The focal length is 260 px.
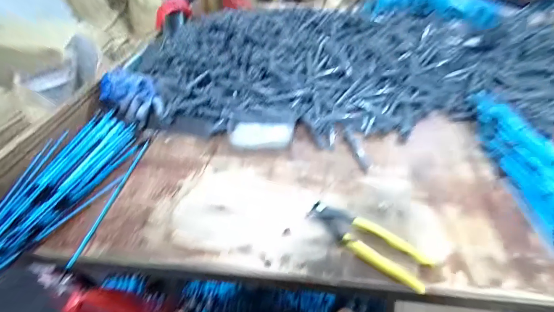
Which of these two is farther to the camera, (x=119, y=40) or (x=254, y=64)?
(x=119, y=40)

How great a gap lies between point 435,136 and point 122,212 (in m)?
0.575

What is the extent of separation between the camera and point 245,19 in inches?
25.23

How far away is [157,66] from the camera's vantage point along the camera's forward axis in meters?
0.571

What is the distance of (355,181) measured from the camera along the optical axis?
1.406ft

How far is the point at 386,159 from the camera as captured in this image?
1.541ft

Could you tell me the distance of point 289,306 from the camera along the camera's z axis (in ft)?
2.492

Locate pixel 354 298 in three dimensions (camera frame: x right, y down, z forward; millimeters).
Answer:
(235, 434, 797)

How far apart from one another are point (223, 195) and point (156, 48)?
1.400 feet

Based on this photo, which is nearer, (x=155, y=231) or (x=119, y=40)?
(x=155, y=231)

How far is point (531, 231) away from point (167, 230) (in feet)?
1.675

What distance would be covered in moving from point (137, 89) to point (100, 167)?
178mm

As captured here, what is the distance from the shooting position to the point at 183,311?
2.638 feet

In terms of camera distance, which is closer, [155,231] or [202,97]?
[155,231]

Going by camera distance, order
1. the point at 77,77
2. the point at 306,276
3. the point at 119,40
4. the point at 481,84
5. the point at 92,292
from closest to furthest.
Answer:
the point at 306,276 → the point at 92,292 → the point at 481,84 → the point at 77,77 → the point at 119,40

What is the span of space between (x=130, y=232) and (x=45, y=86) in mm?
552

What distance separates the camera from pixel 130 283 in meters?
0.900

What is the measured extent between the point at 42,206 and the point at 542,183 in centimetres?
72.9

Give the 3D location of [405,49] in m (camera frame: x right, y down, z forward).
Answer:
(0.321, -0.266, 0.655)

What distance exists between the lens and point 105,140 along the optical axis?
17.66 inches

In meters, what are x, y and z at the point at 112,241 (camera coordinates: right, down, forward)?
(-0.226, 0.118, 0.361)

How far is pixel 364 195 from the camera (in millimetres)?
411

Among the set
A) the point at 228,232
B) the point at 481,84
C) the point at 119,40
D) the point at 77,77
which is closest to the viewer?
the point at 228,232
